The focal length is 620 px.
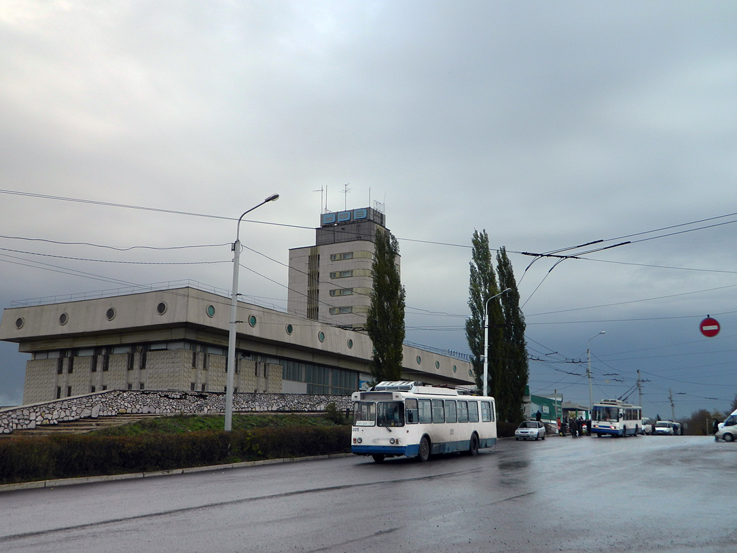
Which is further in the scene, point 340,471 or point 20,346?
point 20,346

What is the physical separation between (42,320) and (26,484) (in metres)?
33.2

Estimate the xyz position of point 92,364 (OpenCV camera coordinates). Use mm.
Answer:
(-19299, 6163, 43198)

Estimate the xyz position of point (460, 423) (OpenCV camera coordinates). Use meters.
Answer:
(3.79, 6.08, 25.51)

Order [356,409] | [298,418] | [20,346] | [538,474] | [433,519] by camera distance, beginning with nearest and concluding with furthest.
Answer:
[433,519]
[538,474]
[356,409]
[298,418]
[20,346]

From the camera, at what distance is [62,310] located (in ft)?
142

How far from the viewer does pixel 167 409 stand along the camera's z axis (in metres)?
31.9

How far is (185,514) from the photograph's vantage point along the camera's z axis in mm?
10462

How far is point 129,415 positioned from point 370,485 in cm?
1929

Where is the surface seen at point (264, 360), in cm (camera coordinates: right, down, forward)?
(-787, 636, 4672)

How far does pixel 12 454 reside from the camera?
14684 millimetres

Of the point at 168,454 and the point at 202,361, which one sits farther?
the point at 202,361

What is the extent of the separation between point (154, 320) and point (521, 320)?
97.9ft

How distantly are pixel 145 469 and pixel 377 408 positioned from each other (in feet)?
26.1

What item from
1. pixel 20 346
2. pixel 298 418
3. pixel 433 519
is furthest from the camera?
pixel 20 346

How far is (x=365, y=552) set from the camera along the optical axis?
292 inches

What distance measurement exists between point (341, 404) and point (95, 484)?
28.7 metres

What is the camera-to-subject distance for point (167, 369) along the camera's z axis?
1574 inches

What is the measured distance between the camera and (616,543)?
816 centimetres

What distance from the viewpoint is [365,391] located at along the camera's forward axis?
896 inches

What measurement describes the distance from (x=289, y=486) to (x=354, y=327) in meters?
45.0

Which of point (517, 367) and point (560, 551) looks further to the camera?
point (517, 367)

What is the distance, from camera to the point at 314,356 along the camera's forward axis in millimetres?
52314
